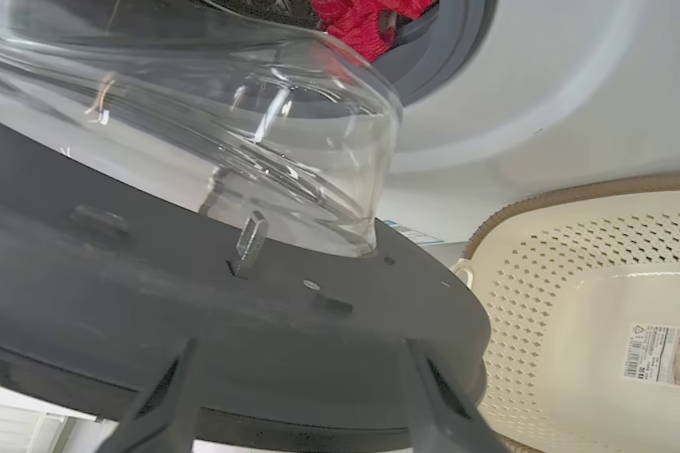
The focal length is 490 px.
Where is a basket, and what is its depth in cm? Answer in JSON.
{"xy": [648, 279], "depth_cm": 48.7}
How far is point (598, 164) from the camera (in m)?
0.393
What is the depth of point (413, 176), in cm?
52.9
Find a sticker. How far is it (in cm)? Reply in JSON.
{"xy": [674, 350], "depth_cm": 44.2}
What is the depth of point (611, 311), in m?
0.508
